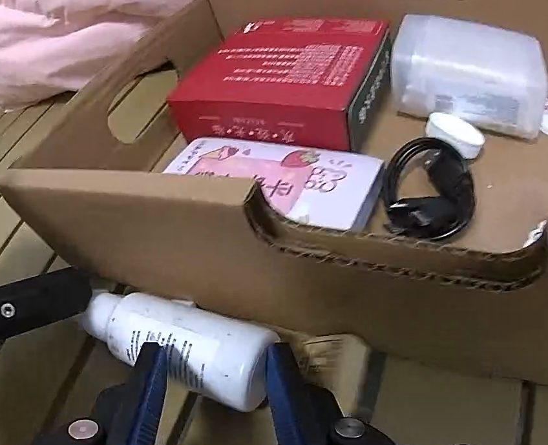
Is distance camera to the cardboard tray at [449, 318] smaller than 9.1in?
yes
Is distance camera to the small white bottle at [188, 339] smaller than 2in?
no
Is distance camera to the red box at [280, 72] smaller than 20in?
yes
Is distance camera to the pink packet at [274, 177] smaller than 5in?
no
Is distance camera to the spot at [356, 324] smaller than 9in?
yes
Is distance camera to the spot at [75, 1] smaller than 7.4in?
no
